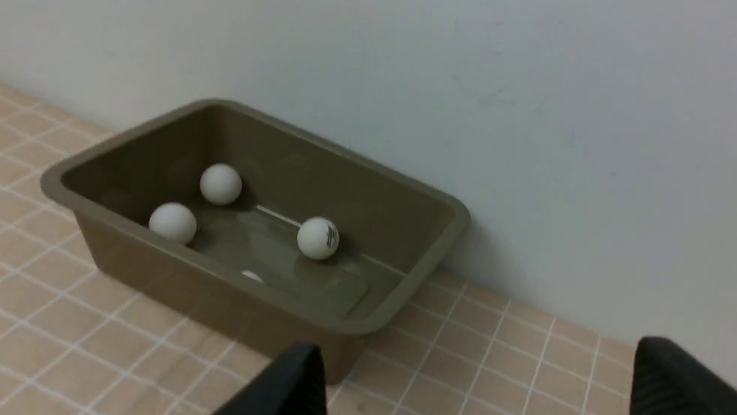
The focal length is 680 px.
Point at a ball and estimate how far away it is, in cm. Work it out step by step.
Position in the image: (222, 184)
Edges: (205, 169), (235, 199)
Apparent span = sqrt((235 - 205)^2 + (199 - 169)^2) = 42 px
Actual span ≈ 4.1 cm
Depth = focal length * actual span / apparent span = 680 * 4.1 / 42 = 66.4 cm
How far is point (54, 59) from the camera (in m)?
0.761
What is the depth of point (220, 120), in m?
0.697
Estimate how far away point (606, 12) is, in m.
0.549
